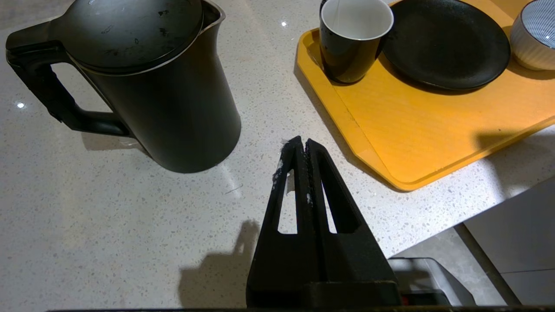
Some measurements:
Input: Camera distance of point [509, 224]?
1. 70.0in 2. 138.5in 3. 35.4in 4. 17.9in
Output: 3
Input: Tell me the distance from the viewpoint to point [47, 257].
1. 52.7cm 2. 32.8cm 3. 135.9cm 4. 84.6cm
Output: 2
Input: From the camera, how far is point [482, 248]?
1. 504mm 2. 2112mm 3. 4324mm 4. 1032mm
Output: 4
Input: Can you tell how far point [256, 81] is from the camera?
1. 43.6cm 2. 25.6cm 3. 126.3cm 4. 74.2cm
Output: 1
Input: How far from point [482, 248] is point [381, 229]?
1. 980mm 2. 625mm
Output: 1
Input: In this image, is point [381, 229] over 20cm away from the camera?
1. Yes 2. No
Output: 1
